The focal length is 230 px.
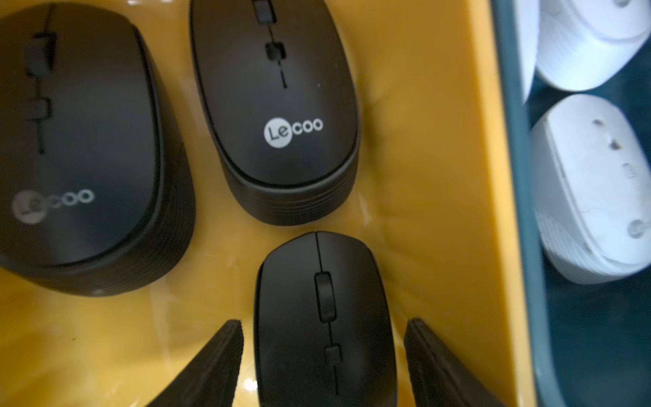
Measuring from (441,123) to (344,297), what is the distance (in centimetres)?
6.5

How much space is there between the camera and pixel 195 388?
63 millimetres

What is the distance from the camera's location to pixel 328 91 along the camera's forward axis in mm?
82

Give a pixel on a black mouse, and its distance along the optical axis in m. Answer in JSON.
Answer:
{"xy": [323, 299], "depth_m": 0.086}

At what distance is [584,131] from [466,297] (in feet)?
0.39

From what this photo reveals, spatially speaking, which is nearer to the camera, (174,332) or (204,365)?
(204,365)

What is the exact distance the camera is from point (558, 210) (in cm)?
11.8

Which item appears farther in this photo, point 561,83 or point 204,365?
point 561,83

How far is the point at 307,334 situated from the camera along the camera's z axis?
8.6 cm

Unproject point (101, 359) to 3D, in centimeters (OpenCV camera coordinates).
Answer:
(-9.2, 6.1, 9.4)

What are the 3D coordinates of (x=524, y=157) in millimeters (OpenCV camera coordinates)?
(50, -11, 56)

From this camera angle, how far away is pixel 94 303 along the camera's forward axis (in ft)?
0.30

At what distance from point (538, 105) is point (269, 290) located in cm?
17.4

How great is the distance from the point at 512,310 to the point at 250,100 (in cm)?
9.5

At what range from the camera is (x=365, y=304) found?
0.09 meters

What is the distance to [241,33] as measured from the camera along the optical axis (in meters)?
0.08

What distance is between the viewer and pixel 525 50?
0.10 metres

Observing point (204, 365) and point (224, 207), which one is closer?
point (204, 365)
